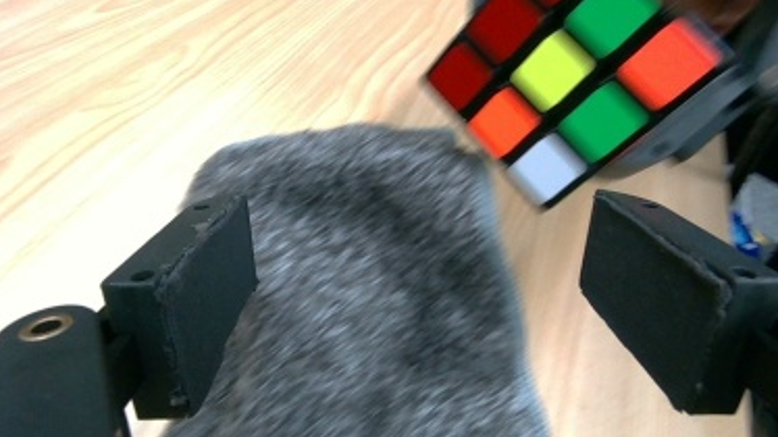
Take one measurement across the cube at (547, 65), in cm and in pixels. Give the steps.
Real span: about 1.5 cm
Opposite edges: (533, 51), (571, 89)
Span in the image = sqrt((571 - 533)^2 + (89 - 51)^2) = 54 px
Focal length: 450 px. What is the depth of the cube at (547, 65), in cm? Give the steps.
Depth = focal length * real span / span in the image = 450 * 1.5 / 54 = 12.5 cm
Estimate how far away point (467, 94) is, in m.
0.133
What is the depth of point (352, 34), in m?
0.324
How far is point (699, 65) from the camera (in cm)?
10.5
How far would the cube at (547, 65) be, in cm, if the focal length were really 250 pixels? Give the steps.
Depth = focal length * real span / span in the image = 250 * 1.5 / 54 = 6.9 cm
